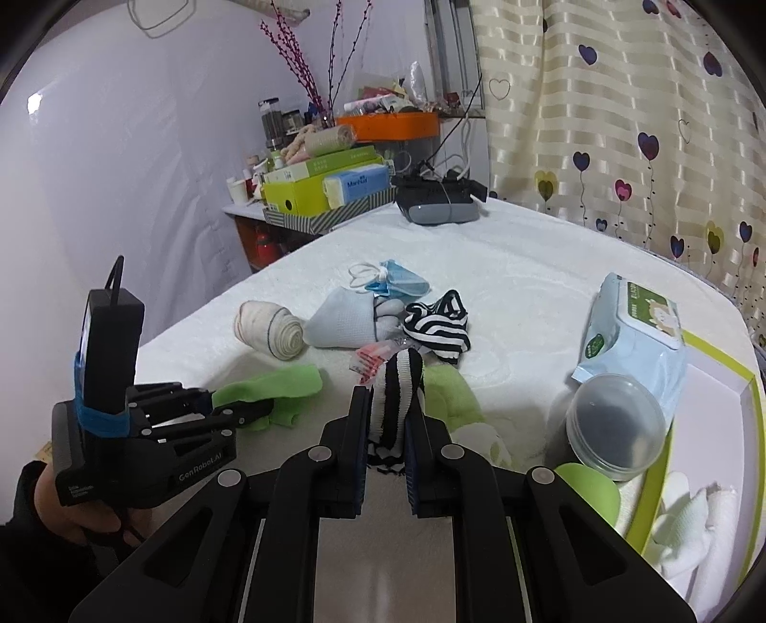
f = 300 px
Considering only width, is the white roll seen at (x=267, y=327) too wide to pass between fingers opened to 3 centimetres? (Y/N) Y
Tell me the move, in the camera's own directions (left/right, up/down, forward/back), that brings the green cloth seen at (x=291, y=386) to where the white roll seen at (x=267, y=327) is. left 3.5 centimetres, up 4.3 centimetres, forward 4.2 centimetres
In the wrist camera's frame, what's the left/right, up/down and forward/back translation from the white roll seen at (x=267, y=327) to the striped cloth seen at (x=437, y=325)? right 14.5 centimetres, up 0.2 centimetres, back 3.3 centimetres
